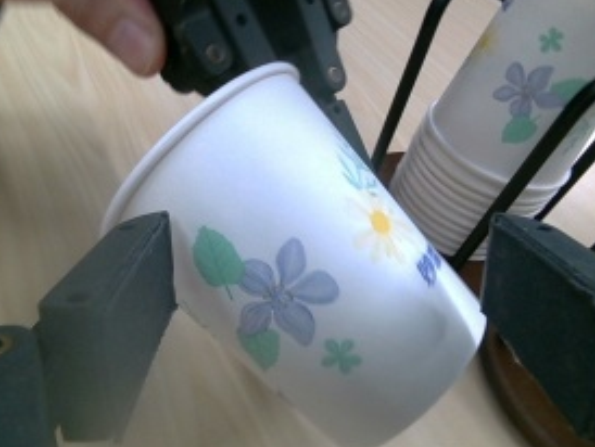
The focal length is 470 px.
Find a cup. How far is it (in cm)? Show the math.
Position in the image: (315, 283)
Endpoints: (175, 126), (442, 393)
Size in the image = √((442 − 175)² + (393 − 126)²) = 378 px
Real size ≈ 8.2 cm
Depth = focal length × real size ÷ size in the image = 470 × 8.2 ÷ 378 = 10.2 cm
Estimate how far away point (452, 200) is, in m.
0.221
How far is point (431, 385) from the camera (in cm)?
10.4
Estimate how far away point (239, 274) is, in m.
0.103
